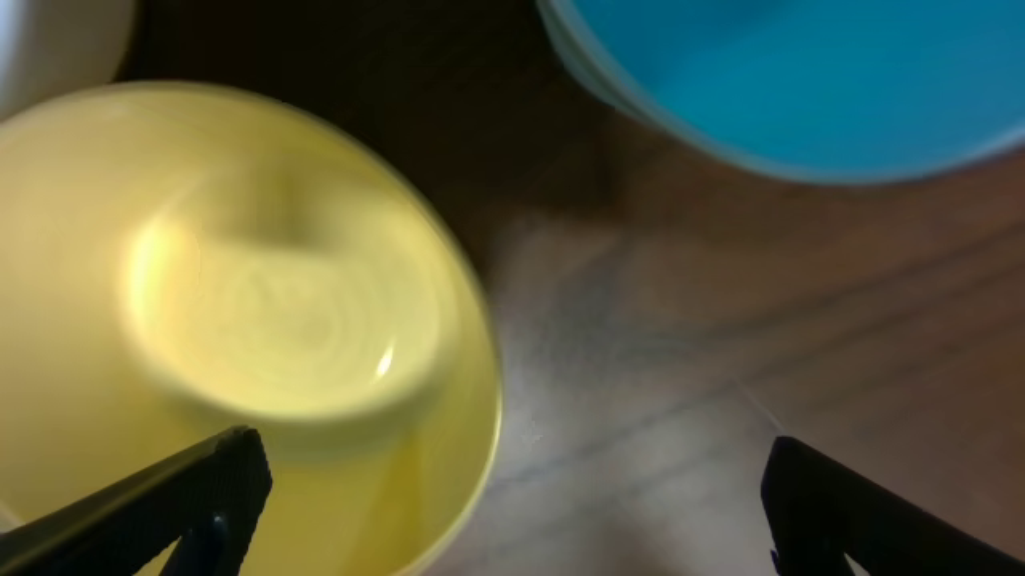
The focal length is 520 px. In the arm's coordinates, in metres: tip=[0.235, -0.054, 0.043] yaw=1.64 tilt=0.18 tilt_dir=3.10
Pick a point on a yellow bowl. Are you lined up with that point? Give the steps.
Yellow bowl: at (108, 152)
Where the gripper would land: (505, 424)
Offset right in the picture ≈ -0.079 m
Offset up in the picture ≈ 0.058 m
Picture right, in the arm's axes = (cos(yaw), sin(yaw)) = (cos(1.64), sin(1.64)) = (-0.069, 0.998)
Picture up, in the arm's axes = (-sin(yaw), cos(yaw)) = (-0.998, -0.069)
Move = offset right * picture right + offset up * picture up = -0.079 * (-0.069, 0.998) + 0.058 * (-0.998, -0.069) = (-0.052, -0.083) m
New position = tip + move = (0.235, -0.054) + (-0.052, -0.083) = (0.183, -0.137) m
Distance to move = sqrt((-0.052)^2 + (-0.083)^2) = 0.098 m
Lined up (within 0.02 m)? 0.098 >= 0.02, so no
